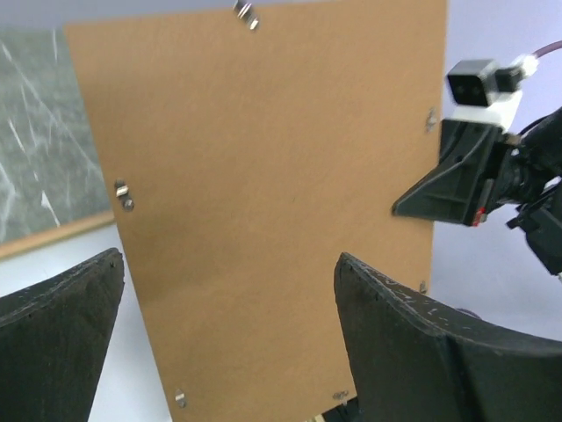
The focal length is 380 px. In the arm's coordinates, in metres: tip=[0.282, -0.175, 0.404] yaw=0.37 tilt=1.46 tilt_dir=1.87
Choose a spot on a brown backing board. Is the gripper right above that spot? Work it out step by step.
Brown backing board: at (264, 141)
Spot straight below the gripper: (57, 378)
Error right in the picture ≈ 0.059 m
Error up in the picture ≈ 0.132 m
Picture right, in the arm's axes = (cos(yaw), sin(yaw)) = (cos(0.37), sin(0.37)) = (0.932, 0.362)
Picture up, in the arm's axes = (-sin(yaw), cos(yaw)) = (-0.362, 0.932)
Move = error right * picture right + error up * picture up = 0.059 * (0.932, 0.362) + 0.132 * (-0.362, 0.932) = (0.007, 0.144) m
Goal = tip + move = (0.282, -0.175) + (0.007, 0.144) = (0.289, -0.031) m
Distance to move = sqrt(0.007^2 + 0.144^2) = 0.144 m
Lined up (within 0.02 m)? 0.144 >= 0.02, so no
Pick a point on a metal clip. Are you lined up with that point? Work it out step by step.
Metal clip: at (122, 189)
Spot straight below the gripper: (57, 378)
Error right in the picture ≈ -0.026 m, after correcting for the viewing angle (in raw pixels, the point is right of the landing spot)
Error up in the picture ≈ 0.081 m
Picture right, in the arm's axes = (cos(yaw), sin(yaw)) = (cos(0.37), sin(0.37)) = (0.932, 0.362)
Picture up, in the arm's axes = (-sin(yaw), cos(yaw)) = (-0.362, 0.932)
Move = error right * picture right + error up * picture up = -0.026 * (0.932, 0.362) + 0.081 * (-0.362, 0.932) = (-0.054, 0.066) m
Goal = tip + move = (0.282, -0.175) + (-0.054, 0.066) = (0.228, -0.109) m
Distance to move = sqrt((-0.054)^2 + 0.066^2) = 0.085 m
Lined up (within 0.02 m)? 0.085 >= 0.02, so no
